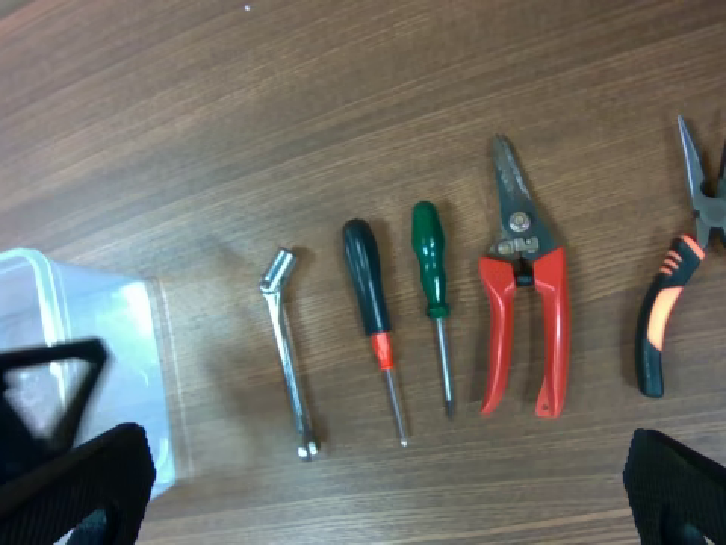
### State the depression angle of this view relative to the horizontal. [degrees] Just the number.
71

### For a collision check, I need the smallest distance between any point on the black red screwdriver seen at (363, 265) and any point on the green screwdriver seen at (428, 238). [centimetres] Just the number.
2

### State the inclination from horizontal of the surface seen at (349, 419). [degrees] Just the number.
0

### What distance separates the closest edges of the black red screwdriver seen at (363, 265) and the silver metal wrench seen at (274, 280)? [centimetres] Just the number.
4

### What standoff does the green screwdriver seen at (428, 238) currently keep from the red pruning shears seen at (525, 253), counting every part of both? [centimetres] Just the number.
2

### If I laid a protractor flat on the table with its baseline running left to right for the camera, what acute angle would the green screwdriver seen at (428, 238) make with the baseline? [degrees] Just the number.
87

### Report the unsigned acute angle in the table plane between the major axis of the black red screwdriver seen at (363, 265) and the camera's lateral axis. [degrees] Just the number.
81

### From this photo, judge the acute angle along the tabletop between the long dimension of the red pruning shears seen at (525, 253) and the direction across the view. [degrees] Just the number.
90

